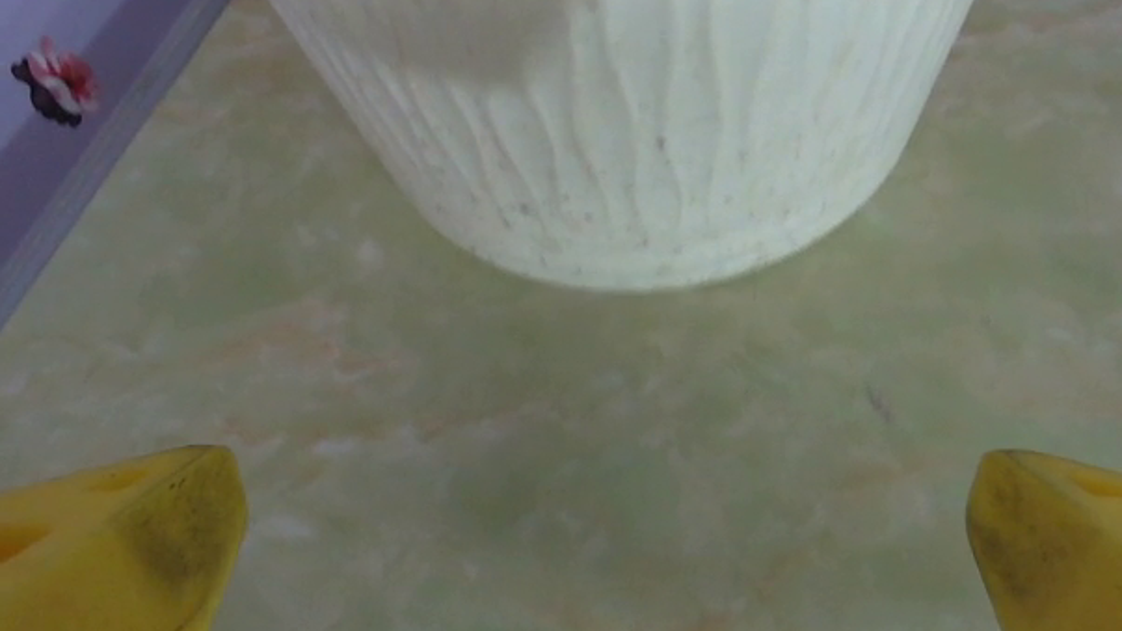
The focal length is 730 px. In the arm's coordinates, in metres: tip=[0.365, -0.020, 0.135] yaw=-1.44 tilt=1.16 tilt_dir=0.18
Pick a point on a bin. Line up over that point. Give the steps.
Bin: at (614, 10)
Where the gripper would land: (652, 603)
Gap right in the image ≈ 0.002 m
Gap up in the image ≈ 0.083 m
Image right, in the arm's axes = (cos(yaw), sin(yaw)) = (cos(-1.44), sin(-1.44)) = (0.130, -0.991)
Image up, in the arm's axes = (-sin(yaw), cos(yaw)) = (0.991, 0.130)
Move = gap right × image right + gap up × image up = 0.002 × (0.130, -0.991) + 0.083 × (0.991, 0.130) = (0.083, 0.009) m
Target = tip + move = (0.365, -0.020) + (0.083, 0.009) = (0.448, -0.011) m
Distance to move = √(0.083² + 0.009²) = 0.083 m
Lined up before the move (within 0.02 m)? 0.083 ≥ 0.02, so no
